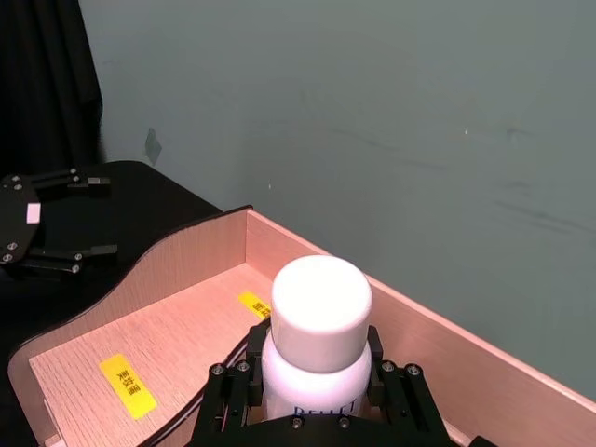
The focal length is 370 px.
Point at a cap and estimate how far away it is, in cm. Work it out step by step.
Position in the image: (321, 300)
Endpoints: (321, 255), (321, 372)
Size in pixels = 372 - 255 = 117 px
Real size: about 4.0 cm
Distance from the camera = focal length * real size / size in pixels = 370 * 4.0 / 117 = 12.6 cm
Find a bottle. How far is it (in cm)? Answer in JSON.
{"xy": [315, 360], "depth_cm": 11.9}
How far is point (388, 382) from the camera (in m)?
0.134
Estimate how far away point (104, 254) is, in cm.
27.7
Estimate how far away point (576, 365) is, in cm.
30.6
